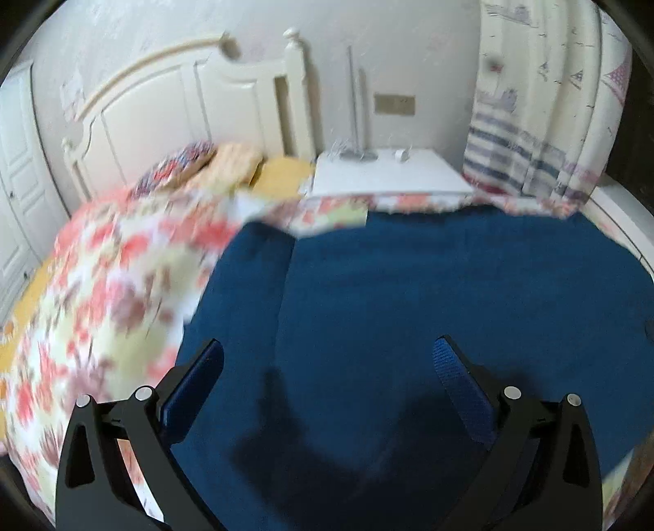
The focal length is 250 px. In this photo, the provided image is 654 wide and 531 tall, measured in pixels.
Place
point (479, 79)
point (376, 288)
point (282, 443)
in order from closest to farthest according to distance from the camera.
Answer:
point (282, 443)
point (376, 288)
point (479, 79)

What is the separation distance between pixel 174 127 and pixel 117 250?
959 millimetres

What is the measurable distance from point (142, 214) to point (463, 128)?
1.218m

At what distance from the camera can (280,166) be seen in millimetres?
904

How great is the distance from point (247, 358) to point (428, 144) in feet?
3.762

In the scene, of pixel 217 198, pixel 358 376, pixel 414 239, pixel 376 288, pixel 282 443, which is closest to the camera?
pixel 282 443

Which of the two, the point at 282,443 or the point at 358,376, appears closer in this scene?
the point at 282,443

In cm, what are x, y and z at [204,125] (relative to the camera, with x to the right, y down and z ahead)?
(-54.1, -63.5, 87.1)

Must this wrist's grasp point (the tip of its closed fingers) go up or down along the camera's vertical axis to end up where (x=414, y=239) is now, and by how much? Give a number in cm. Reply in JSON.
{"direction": "up", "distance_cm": 6.2}

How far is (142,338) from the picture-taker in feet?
0.669

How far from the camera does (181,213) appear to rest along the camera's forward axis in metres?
0.335

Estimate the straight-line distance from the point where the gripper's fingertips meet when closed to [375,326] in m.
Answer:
0.041

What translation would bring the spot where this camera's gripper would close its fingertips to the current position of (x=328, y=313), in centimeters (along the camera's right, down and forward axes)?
(0.0, -0.6, 3.9)

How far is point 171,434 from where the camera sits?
0.056 m

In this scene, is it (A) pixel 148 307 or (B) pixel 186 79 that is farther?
(B) pixel 186 79

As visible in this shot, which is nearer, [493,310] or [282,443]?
[282,443]

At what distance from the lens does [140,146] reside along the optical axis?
887 millimetres

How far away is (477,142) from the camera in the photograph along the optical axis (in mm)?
692

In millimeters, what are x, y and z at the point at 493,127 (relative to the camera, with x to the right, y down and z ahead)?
(555, -486, 617)

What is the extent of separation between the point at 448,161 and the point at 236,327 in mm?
1188

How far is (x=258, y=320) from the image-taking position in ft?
0.556

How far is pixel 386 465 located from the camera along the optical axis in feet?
0.324

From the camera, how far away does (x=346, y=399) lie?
4.96 inches

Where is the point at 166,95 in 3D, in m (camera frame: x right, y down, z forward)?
(-0.714, -0.775, 0.736)

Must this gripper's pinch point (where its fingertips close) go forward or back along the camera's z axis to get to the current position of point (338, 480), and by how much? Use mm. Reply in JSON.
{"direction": "back", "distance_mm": 35}

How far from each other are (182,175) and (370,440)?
0.869 m

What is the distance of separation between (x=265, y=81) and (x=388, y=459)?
3.593ft
